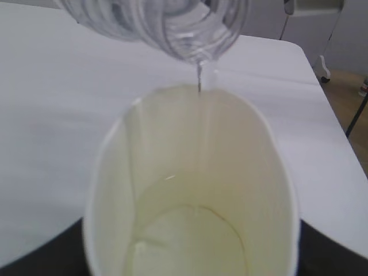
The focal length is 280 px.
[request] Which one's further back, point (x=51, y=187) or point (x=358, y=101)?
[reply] point (x=358, y=101)
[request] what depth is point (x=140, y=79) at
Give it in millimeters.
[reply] 365
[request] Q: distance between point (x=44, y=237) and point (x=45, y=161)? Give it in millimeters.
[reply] 72
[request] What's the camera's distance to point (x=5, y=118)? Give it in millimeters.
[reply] 278
